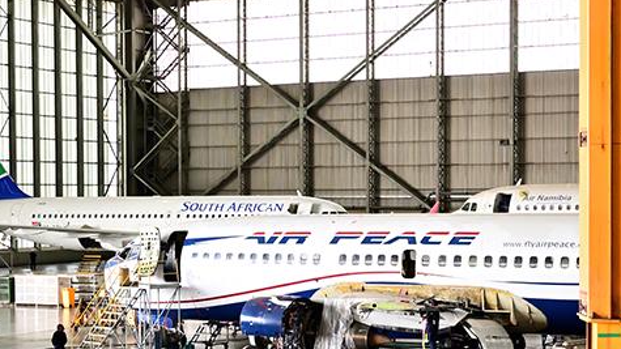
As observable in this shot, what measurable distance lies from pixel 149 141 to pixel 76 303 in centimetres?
2885

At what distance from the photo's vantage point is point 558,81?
188 ft

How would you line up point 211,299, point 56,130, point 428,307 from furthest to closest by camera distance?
point 56,130 > point 211,299 > point 428,307

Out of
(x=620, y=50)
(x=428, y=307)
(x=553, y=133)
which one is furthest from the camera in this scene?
(x=553, y=133)

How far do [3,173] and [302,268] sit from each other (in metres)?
33.5

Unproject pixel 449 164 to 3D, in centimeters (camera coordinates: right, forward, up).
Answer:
(759, 6124, 57)

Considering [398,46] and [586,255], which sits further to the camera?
[398,46]

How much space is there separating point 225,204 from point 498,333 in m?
30.0

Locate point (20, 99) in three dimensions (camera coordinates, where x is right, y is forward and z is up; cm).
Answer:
(-1687, 6668, 431)

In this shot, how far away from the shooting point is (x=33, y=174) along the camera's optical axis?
66795 millimetres

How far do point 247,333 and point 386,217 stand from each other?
5.47 m

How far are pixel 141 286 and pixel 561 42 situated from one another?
31801 mm

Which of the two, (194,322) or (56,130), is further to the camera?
(56,130)

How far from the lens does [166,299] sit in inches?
1291

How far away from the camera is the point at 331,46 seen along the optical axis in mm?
64474

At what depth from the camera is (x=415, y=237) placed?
30.1 m

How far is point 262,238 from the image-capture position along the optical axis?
31.8m

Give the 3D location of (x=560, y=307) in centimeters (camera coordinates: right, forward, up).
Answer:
(638, 2829, -340)

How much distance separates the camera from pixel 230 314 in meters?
32.1

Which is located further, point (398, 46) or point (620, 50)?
point (398, 46)

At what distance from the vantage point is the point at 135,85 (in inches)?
2801

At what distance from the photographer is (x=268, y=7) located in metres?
66.5

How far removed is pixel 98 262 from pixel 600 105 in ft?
172
